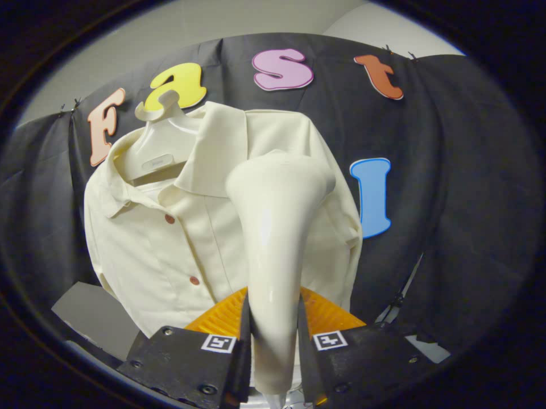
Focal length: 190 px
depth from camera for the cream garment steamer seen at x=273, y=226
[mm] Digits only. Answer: 113
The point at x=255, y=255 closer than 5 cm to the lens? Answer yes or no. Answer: no
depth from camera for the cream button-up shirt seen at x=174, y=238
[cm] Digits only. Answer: 20.8
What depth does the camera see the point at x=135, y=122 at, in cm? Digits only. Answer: 46.5
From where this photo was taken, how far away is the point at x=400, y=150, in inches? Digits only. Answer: 21.3
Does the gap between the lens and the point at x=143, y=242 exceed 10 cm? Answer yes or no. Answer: yes
